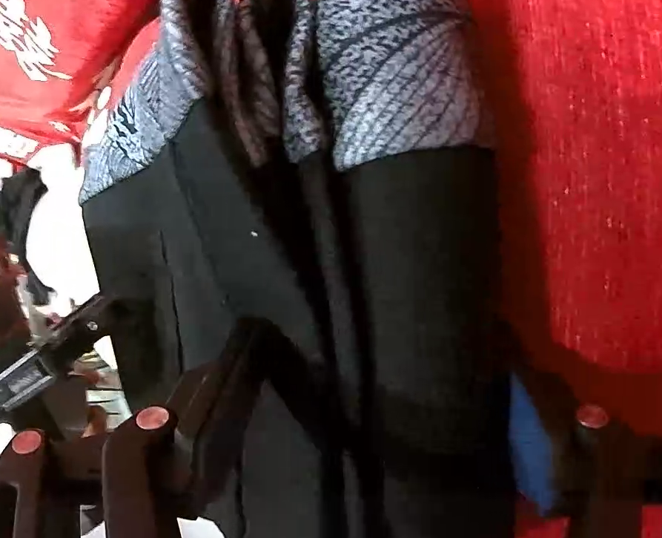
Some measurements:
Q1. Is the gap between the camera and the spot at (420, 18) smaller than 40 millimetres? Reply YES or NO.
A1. NO

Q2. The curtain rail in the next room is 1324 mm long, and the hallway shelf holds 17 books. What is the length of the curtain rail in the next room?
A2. The curtain rail in the next room is 1324 mm long.

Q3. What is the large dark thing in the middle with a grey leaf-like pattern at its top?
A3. It is a piece of clothing, which looks like a folded pair of pants.

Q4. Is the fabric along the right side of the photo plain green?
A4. No, it's red.

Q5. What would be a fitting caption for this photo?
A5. A black garment with a grey patterned section lies on red fabric, seen past a robot's dark gripper.

